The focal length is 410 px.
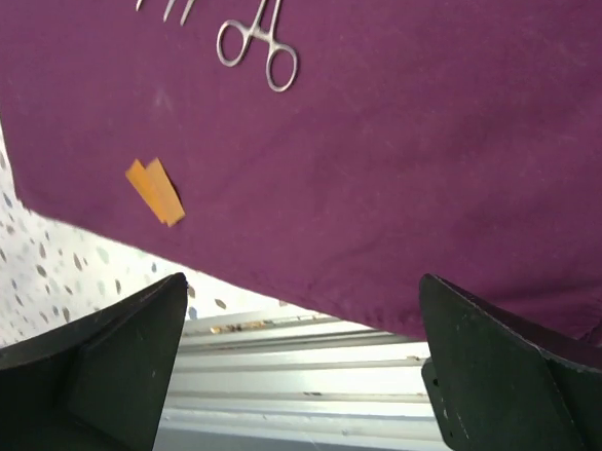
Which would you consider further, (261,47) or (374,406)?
(374,406)

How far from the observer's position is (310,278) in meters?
0.303

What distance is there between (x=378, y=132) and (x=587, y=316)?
0.156 m

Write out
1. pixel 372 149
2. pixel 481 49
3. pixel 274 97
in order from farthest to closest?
pixel 274 97 > pixel 372 149 > pixel 481 49

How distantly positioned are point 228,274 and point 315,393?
125mm

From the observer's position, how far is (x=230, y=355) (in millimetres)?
382

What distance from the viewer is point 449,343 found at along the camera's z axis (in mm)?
118

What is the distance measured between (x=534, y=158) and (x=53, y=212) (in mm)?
479

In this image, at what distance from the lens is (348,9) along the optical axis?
0.769ft

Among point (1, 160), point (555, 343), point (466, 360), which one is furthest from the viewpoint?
point (1, 160)

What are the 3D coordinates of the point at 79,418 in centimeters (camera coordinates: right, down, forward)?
(-4.4, 3.8, 7.9)

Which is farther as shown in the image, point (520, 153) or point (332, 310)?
point (332, 310)

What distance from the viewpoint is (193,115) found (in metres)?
0.317

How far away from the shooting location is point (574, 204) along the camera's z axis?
20.3 cm

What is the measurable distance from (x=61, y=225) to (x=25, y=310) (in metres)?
0.216

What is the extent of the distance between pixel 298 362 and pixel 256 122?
0.197 metres

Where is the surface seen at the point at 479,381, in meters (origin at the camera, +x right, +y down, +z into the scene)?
(0.044, 0.039, 0.098)

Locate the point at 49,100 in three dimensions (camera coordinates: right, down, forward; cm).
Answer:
(-25.2, -12.6, 40.8)

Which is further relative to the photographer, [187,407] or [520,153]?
[187,407]

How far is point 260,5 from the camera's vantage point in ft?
0.852

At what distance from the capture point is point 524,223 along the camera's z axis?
21.7 centimetres

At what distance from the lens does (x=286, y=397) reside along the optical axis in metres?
0.357

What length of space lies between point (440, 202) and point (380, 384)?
0.149m
